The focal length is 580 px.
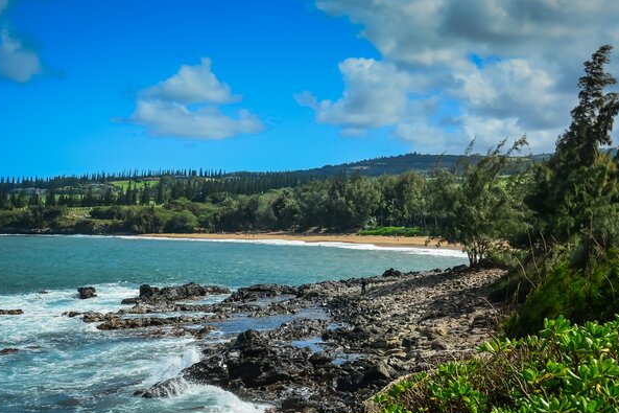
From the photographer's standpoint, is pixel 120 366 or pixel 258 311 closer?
pixel 120 366

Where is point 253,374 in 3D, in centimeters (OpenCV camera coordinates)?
(-174, 520, 1784)

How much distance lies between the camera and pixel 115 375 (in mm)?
19572

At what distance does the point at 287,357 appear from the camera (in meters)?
19.2

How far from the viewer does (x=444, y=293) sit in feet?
99.7

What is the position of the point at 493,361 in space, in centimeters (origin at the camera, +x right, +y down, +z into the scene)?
(168, 141, 527)

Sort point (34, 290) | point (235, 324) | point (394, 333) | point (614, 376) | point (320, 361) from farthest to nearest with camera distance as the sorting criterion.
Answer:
point (34, 290) → point (235, 324) → point (394, 333) → point (320, 361) → point (614, 376)

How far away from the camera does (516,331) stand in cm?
953

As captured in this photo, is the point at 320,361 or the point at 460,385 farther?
the point at 320,361

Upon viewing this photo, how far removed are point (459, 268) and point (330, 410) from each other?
87.8 feet

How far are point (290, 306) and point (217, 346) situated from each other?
36.9 feet

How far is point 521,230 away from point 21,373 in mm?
24141

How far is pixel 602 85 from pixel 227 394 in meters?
32.4

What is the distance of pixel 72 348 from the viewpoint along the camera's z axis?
951 inches

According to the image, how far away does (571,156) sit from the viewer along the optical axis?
112ft

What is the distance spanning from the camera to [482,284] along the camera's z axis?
98.3ft

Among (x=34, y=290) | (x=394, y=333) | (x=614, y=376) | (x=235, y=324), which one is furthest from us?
(x=34, y=290)

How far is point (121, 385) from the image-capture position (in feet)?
60.2

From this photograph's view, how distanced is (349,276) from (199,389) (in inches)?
1464

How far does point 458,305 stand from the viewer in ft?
84.7

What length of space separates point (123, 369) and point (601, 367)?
19.1 m

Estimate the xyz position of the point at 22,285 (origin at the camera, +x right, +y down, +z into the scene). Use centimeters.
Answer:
(-2384, 659, 4787)

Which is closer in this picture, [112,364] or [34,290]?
[112,364]
